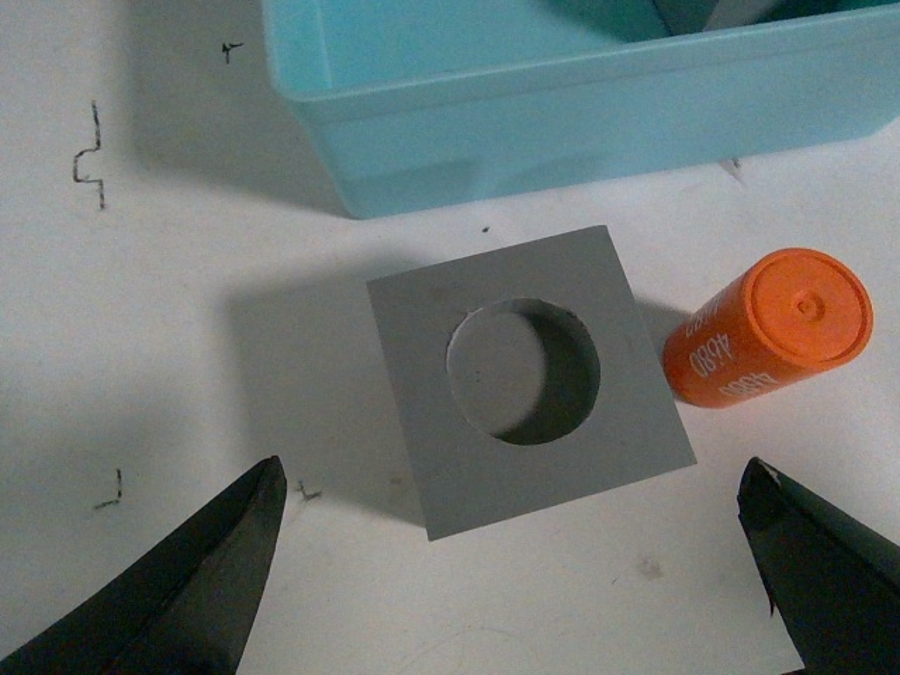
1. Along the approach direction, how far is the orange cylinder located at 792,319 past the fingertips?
94 mm
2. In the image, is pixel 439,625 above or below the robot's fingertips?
Below
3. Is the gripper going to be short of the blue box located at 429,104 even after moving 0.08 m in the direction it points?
Yes
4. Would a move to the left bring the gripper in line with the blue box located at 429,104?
Yes
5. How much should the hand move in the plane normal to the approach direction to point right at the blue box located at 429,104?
16 mm left and 44 mm up
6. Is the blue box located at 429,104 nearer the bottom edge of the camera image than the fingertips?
No
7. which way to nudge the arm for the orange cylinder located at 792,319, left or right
Right
